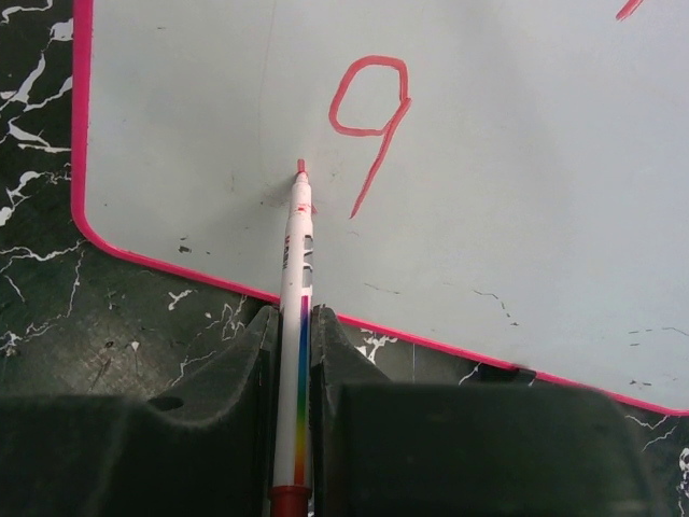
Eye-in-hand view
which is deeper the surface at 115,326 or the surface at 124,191 the surface at 115,326
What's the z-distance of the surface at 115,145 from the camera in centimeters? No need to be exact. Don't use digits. nineteen centimetres
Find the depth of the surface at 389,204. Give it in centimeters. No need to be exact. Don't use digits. twenty-one centimetres
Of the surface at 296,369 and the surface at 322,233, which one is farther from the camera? the surface at 322,233
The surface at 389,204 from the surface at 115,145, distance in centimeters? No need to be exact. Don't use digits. twelve centimetres
